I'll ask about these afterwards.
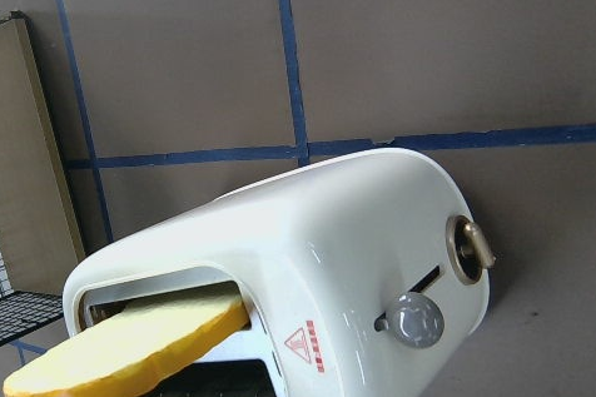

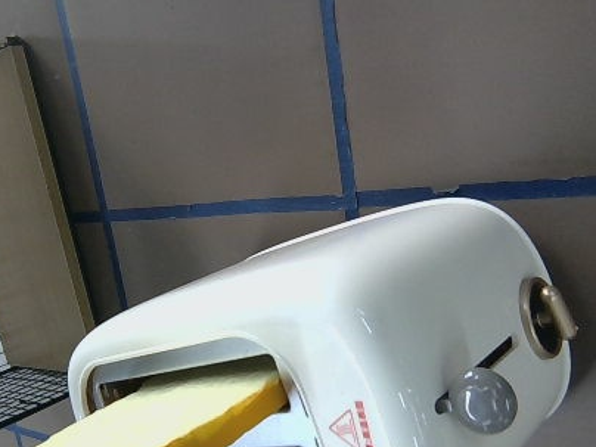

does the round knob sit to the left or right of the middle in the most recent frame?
right
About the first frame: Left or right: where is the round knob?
right
